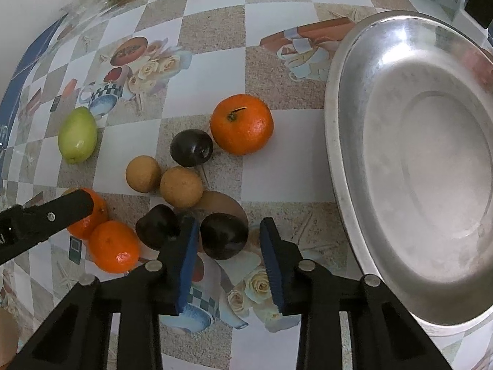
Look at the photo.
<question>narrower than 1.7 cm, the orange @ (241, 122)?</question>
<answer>No.</answer>
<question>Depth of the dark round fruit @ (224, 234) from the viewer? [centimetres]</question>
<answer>Approx. 11.7 cm.</answer>
